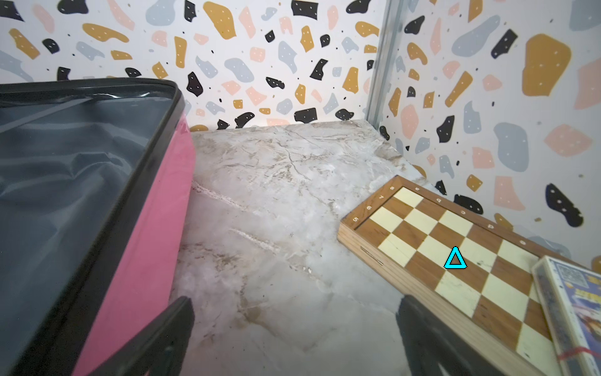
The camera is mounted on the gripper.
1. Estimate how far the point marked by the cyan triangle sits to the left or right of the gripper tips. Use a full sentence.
The lateral move that lines the hand up with the point marked by the cyan triangle is 14.3 cm right.
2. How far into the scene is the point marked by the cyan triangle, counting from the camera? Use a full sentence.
The estimated depth of the point marked by the cyan triangle from the camera is 19.0 cm.
